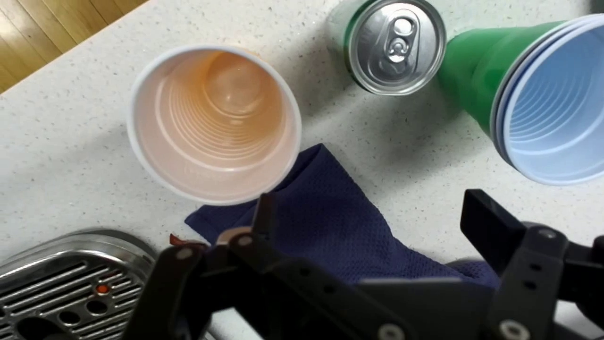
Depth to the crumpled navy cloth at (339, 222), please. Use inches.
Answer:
13.5 in
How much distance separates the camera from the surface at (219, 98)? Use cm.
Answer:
29.1 cm
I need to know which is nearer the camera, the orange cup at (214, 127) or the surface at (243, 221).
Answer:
the orange cup at (214, 127)
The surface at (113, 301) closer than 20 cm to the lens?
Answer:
no
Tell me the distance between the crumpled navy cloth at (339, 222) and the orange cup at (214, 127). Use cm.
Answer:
15.3 cm
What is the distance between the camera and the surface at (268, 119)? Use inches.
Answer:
10.6 in
